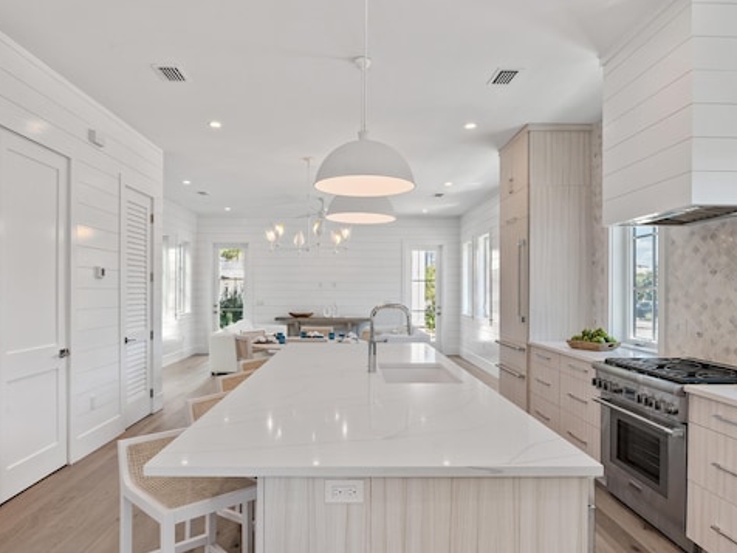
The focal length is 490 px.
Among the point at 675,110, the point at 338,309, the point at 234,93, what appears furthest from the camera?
the point at 338,309

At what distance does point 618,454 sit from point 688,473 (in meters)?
0.59

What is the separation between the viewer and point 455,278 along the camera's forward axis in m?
9.58

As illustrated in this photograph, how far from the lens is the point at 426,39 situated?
9.68 ft

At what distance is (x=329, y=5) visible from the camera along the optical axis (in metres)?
2.60

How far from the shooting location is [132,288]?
458cm

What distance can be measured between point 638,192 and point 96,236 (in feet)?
12.7

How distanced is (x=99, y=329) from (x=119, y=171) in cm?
139

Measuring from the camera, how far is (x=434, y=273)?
9627 mm

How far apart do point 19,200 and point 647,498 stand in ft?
13.4

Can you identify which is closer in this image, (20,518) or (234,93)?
(20,518)

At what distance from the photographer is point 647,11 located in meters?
2.66

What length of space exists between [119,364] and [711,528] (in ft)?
14.1

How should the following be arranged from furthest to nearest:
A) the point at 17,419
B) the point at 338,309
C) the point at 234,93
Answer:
the point at 338,309
the point at 234,93
the point at 17,419

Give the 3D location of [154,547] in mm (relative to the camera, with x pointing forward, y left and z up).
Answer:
(2431, 1080, -1365)

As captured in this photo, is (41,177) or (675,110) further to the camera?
(41,177)

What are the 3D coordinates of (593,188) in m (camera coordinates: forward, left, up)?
(4.30, -1.94, 0.76)

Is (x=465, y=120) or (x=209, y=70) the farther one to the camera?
(x=465, y=120)

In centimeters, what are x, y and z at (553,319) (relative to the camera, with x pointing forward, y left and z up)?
(434, -162, -38)

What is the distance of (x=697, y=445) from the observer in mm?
2315

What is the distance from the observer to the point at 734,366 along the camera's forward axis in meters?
2.72

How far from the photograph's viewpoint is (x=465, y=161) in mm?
5696

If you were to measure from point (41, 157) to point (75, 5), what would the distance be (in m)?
1.12
